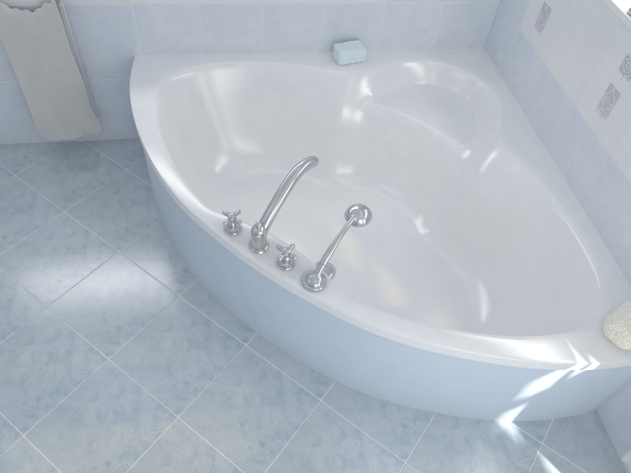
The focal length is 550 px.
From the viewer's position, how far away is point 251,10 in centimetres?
220

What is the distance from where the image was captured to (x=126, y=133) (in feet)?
8.44

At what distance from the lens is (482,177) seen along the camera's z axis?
209cm

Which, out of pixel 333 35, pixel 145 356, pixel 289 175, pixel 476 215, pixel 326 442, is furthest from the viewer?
pixel 333 35

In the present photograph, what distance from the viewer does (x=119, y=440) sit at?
1.72 metres

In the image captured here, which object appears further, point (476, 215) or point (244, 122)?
point (244, 122)

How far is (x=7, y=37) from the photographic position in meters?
2.06

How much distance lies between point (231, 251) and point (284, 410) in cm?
57

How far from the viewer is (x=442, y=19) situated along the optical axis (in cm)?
236

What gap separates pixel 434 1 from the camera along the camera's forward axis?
2289 mm

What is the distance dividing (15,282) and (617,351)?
205 centimetres

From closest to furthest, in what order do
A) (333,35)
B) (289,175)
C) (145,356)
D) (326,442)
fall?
(289,175) → (326,442) → (145,356) → (333,35)

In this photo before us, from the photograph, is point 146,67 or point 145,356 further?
point 146,67

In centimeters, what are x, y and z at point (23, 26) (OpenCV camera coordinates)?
(-109, -79, 204)

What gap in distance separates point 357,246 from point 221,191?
2.11 feet

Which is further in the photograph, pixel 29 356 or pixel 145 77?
pixel 145 77

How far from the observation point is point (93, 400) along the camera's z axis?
179 cm

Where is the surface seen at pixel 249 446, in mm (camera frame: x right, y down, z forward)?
(-208, 667, 1731)

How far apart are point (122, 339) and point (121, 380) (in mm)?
160

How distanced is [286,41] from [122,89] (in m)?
0.75

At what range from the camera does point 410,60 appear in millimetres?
2407

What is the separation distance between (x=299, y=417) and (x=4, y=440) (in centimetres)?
92

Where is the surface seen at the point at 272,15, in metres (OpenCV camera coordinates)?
(-0.18, -0.90, 2.23)
